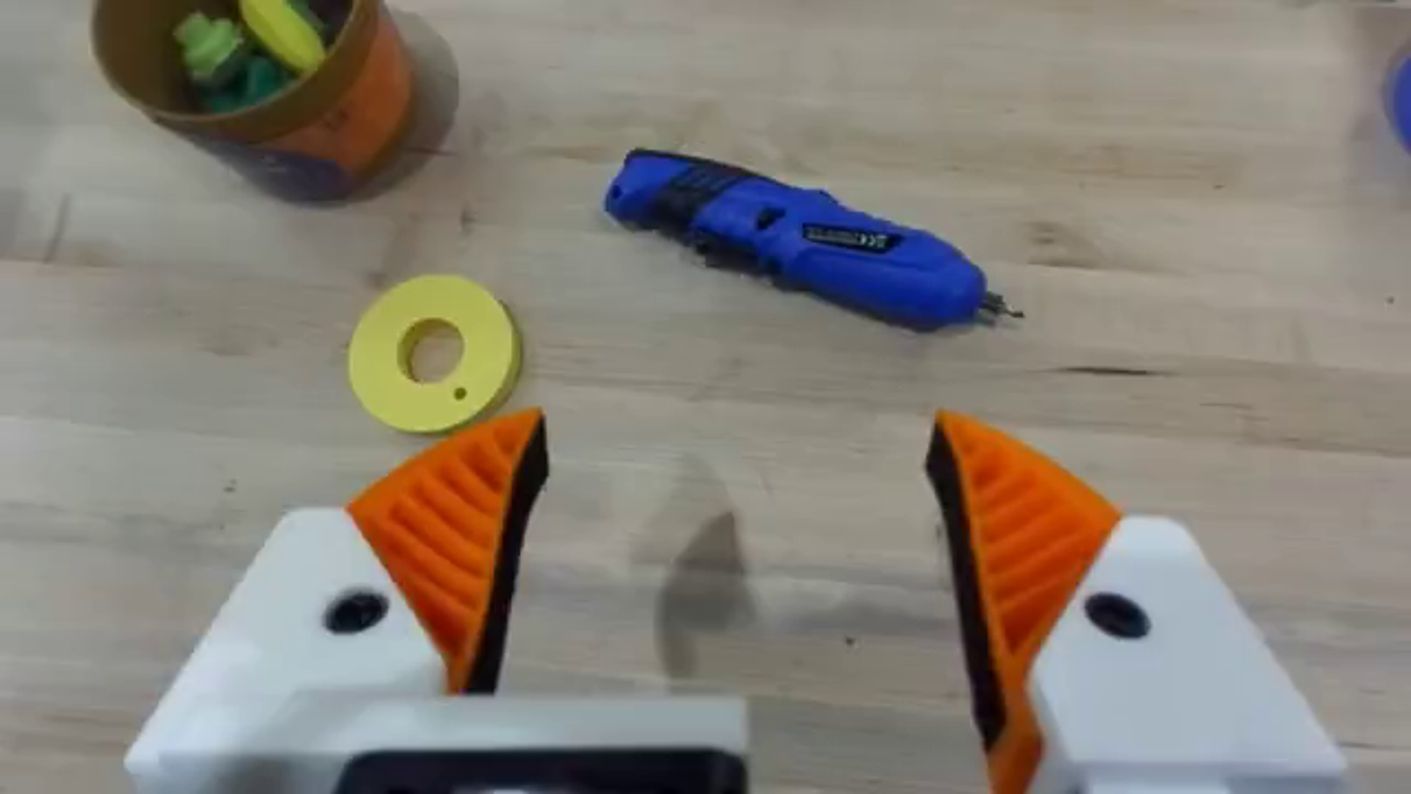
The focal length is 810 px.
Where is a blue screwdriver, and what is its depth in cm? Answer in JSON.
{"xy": [799, 232], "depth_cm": 41.4}
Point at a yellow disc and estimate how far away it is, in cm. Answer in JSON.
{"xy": [433, 349], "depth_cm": 44.8}
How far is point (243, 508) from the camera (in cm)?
43.2
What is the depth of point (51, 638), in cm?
41.8
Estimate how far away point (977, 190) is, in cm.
46.1
